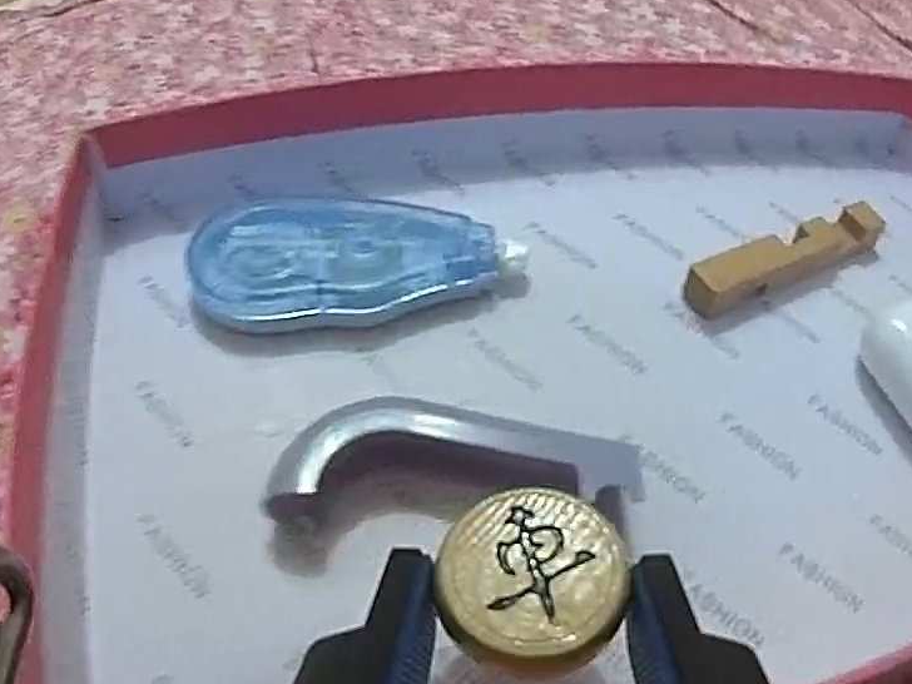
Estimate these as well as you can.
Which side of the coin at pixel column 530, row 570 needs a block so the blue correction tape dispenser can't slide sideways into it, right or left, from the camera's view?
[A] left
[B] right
A
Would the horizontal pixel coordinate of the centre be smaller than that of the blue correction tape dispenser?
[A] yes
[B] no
B
